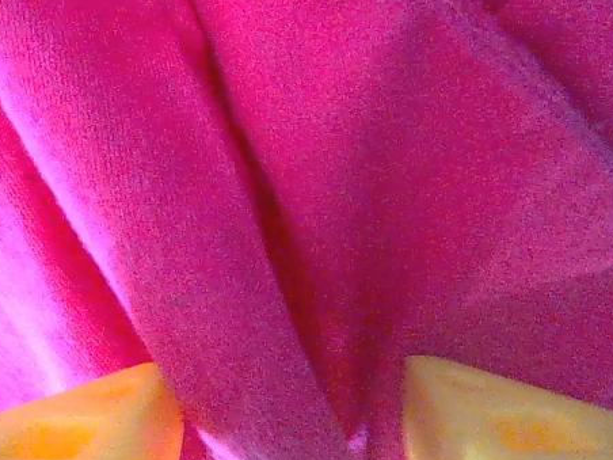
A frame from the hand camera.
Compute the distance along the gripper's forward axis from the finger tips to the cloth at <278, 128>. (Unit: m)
It's 0.010 m.
